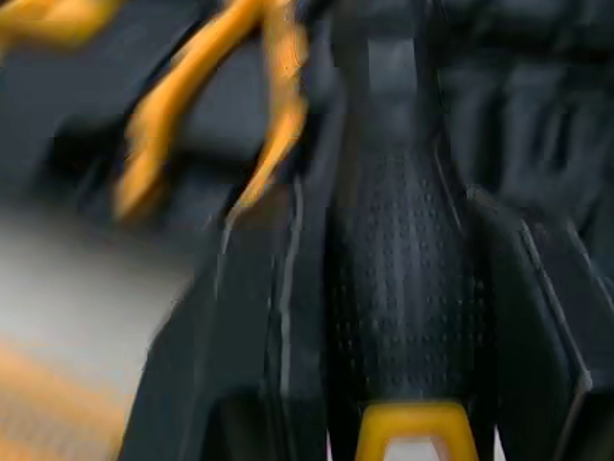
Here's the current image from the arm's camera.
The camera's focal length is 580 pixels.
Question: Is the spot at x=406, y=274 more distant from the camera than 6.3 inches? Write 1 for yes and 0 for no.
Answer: 0

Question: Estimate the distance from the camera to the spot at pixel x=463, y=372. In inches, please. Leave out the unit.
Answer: 2.6

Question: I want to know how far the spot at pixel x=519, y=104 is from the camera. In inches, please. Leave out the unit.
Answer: 7.0

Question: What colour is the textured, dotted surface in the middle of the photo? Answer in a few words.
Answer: Black or dark grey

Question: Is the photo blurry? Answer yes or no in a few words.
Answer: Yes, it is blurry.

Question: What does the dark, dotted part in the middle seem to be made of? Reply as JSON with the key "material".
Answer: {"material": "rubber or plastic"}

